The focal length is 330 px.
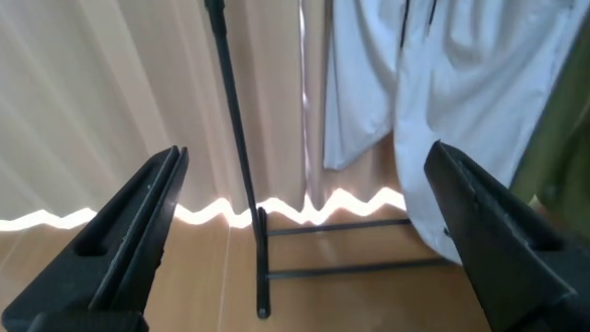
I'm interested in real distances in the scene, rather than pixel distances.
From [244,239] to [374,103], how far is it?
26.56 inches

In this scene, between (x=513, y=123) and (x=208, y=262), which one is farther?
(x=208, y=262)

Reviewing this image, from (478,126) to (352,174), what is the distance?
590mm

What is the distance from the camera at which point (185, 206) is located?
1.20 m

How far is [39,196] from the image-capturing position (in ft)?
3.79

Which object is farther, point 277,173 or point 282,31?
point 277,173

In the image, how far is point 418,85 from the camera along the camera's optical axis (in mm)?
666

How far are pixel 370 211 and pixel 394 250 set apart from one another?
0.559ft

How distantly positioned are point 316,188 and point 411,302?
0.46 meters

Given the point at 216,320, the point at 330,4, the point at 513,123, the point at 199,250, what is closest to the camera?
the point at 513,123

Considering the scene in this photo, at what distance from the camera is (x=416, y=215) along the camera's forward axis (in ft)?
2.66

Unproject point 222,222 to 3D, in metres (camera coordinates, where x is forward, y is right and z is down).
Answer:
(1.248, -0.281, 0.215)

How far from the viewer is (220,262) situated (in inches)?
44.41

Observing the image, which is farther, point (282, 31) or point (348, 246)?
point (348, 246)

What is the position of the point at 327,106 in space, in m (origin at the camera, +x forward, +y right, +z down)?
(0.906, 0.084, -0.163)

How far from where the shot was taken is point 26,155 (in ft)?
3.29

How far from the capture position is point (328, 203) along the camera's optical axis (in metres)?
1.24

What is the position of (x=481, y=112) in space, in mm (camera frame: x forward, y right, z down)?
(571, 315, -91)

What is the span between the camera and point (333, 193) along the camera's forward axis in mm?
1228

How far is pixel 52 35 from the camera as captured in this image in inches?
29.07

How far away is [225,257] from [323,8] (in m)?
0.84

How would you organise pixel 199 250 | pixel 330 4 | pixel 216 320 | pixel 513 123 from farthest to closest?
pixel 199 250 → pixel 216 320 → pixel 330 4 → pixel 513 123

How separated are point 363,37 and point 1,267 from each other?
4.943 feet
